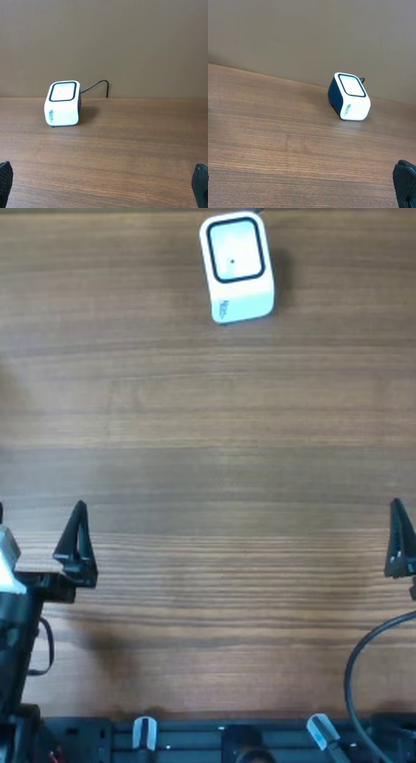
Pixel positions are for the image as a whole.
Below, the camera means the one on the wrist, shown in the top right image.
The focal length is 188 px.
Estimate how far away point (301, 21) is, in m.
0.54
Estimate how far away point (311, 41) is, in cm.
57.1
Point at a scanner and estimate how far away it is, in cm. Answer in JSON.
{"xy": [349, 96], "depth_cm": 48.2}
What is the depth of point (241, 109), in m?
0.41
